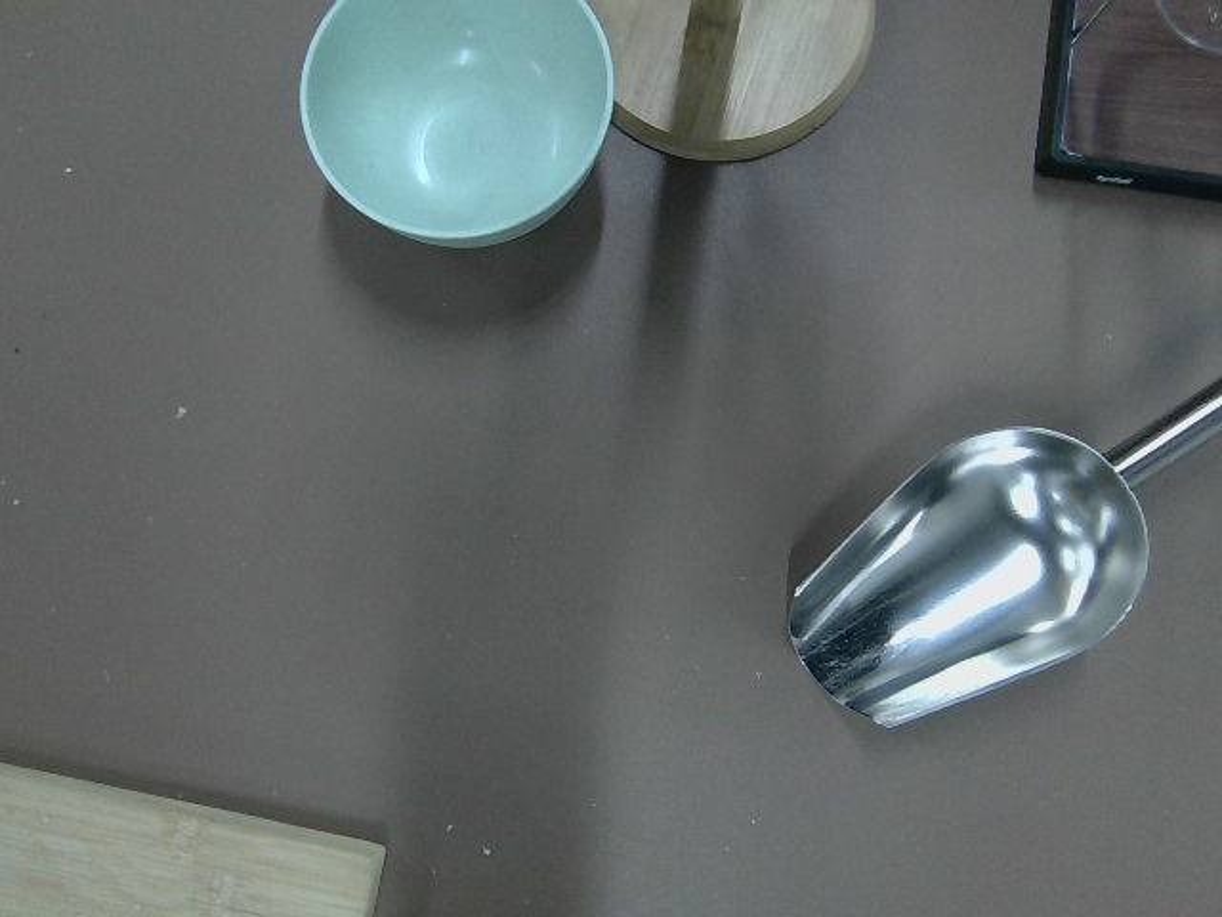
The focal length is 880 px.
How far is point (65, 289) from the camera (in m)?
0.426
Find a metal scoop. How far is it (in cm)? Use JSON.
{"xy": [999, 564], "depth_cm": 37.1}
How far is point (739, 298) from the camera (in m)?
0.415
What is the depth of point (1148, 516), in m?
0.396
